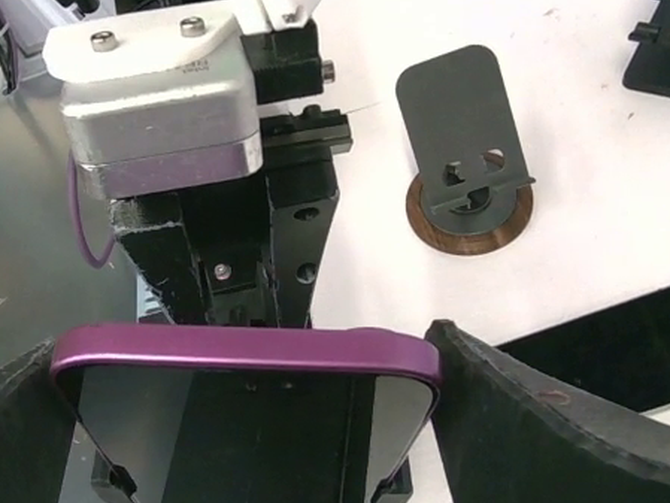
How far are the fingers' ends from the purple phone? 3 cm.
